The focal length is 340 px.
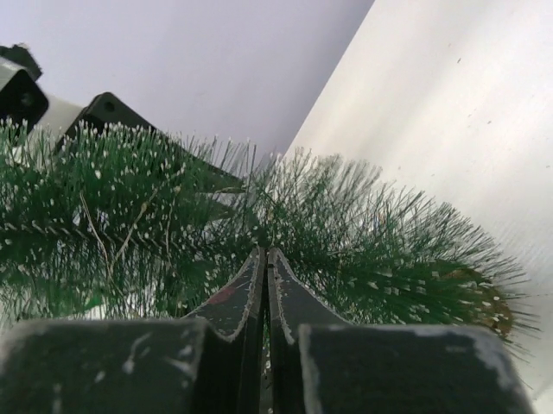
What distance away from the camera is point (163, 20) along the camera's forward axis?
22.51 inches

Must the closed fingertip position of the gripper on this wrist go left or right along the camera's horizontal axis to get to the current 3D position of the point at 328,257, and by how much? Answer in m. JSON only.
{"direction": "right", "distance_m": 0.032}

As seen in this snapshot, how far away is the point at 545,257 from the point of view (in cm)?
23.7

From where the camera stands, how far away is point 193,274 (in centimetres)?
16.6

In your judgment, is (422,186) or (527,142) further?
(422,186)

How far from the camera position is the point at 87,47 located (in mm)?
560

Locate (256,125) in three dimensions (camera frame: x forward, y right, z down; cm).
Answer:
(69.6, -4.2, -17.4)

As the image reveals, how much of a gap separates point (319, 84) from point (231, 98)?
18.3cm

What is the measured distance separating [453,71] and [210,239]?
13.70 inches

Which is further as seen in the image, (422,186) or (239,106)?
(239,106)

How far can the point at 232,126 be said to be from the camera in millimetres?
685

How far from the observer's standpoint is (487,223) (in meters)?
0.279

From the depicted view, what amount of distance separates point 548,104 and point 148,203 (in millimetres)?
314

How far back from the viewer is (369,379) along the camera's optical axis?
31 millimetres

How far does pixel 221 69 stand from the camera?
63.1cm

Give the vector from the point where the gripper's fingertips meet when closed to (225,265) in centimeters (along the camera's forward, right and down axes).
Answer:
(2.1, -2.2, 0.8)

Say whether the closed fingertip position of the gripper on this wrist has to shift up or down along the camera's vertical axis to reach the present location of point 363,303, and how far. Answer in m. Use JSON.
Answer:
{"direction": "down", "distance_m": 0.031}

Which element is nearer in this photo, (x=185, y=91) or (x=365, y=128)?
(x=365, y=128)

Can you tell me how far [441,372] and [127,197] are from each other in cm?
15.2

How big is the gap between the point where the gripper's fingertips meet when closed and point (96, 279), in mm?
81

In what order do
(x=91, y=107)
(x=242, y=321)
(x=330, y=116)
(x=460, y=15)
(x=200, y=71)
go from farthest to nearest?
(x=200, y=71) → (x=330, y=116) → (x=460, y=15) → (x=91, y=107) → (x=242, y=321)

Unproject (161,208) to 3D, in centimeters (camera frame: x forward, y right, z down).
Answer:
(16.0, -5.5, -0.1)

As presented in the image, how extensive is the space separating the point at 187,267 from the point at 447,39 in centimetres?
40.8

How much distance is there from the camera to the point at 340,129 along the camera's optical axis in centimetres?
52.7

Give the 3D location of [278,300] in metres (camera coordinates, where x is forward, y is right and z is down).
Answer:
(0.089, 0.001, 0.024)

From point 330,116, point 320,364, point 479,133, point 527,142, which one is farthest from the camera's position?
point 330,116

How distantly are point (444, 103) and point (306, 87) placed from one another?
14.53 inches
